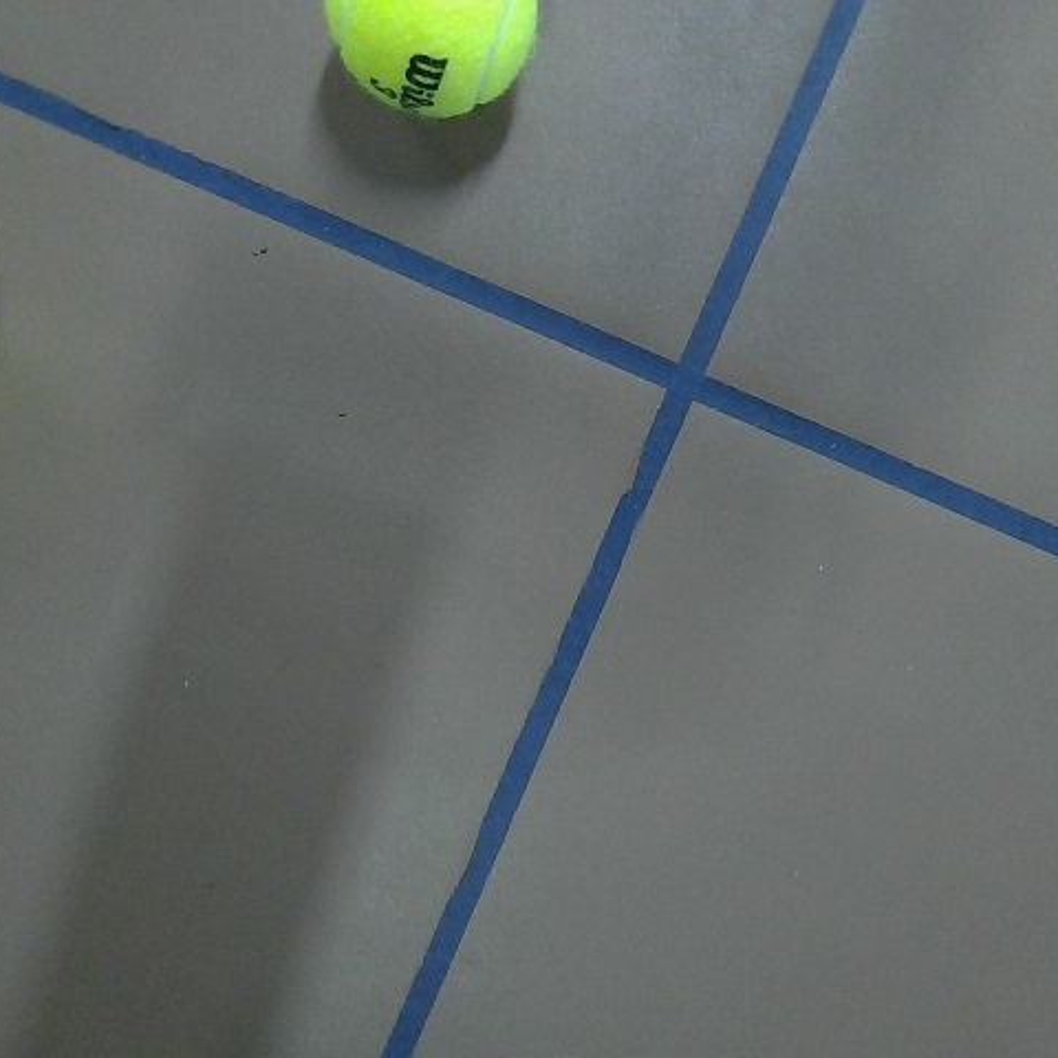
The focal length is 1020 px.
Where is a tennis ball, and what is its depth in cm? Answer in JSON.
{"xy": [430, 56], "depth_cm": 31.3}
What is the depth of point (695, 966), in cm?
37.4
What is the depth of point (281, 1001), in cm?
37.1
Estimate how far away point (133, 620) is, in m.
0.37
